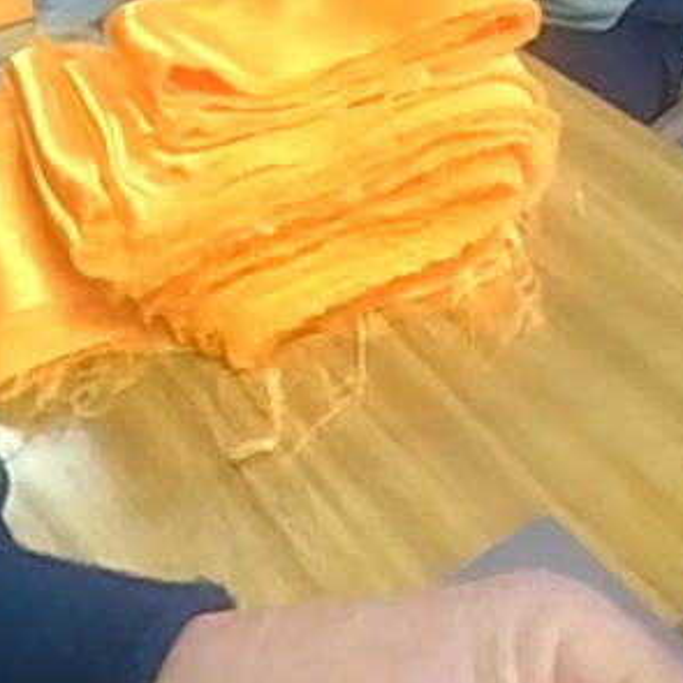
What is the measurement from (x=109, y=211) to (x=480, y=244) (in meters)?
0.104

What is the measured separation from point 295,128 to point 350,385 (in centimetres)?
7.0

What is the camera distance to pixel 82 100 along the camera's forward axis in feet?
1.151

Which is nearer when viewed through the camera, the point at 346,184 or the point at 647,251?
the point at 346,184

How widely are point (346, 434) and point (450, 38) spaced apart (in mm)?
116

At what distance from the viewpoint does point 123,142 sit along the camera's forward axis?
0.346 metres

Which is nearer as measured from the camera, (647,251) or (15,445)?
(15,445)

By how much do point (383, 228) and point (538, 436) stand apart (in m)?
0.068

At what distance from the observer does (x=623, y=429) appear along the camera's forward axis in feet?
1.085

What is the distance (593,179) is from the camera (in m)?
0.403

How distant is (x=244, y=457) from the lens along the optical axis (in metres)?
0.324

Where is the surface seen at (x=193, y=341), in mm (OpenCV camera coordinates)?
(-39, 0, 351)

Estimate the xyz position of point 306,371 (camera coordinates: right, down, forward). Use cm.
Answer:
(-0.9, 0.8, 34.5)

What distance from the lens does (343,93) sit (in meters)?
0.360

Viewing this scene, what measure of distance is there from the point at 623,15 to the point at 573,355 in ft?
2.481

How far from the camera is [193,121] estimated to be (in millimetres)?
348

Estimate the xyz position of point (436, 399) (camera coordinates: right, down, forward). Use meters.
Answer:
(0.024, 0.015, 0.341)

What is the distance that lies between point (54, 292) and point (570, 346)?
0.137 meters

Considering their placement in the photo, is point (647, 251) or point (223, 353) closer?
point (223, 353)

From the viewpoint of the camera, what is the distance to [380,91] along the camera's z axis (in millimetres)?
356

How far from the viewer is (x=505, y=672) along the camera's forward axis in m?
0.190
